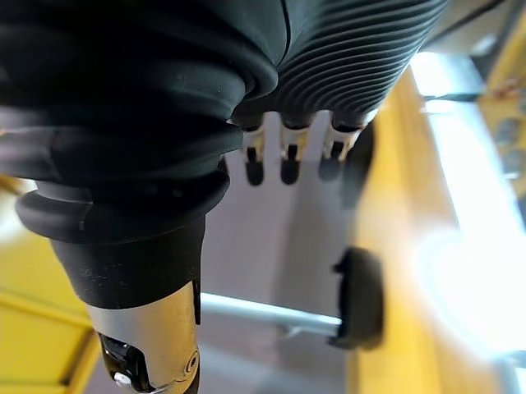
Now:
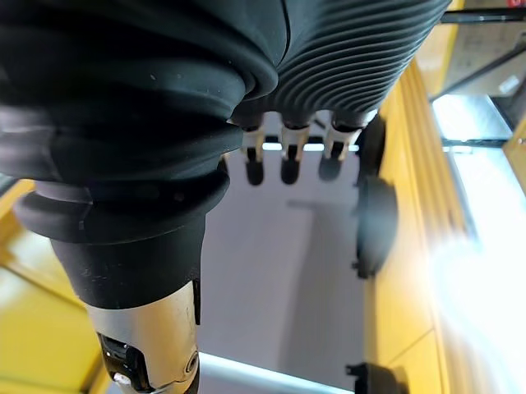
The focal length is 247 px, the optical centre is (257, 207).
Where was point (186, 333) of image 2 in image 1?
on the gripper
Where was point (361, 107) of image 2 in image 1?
on the gripper
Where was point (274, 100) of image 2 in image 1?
on the gripper
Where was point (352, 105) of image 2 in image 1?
on the gripper
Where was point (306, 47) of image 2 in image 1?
on the gripper
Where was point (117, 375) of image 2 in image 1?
on the gripper
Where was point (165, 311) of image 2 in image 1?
on the gripper
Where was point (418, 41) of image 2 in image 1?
on the gripper
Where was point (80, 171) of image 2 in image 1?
on the gripper
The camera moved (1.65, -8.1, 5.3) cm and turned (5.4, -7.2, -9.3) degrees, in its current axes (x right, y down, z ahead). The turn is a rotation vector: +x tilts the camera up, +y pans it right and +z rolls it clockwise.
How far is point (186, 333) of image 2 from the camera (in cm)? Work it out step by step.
In image 1: it moves with the camera, so can't triangulate
Depth by eye ≈ 10.0 cm
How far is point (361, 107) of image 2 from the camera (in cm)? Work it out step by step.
In image 1: it moves with the camera, so can't triangulate
Depth by eye ≈ 10.4 cm
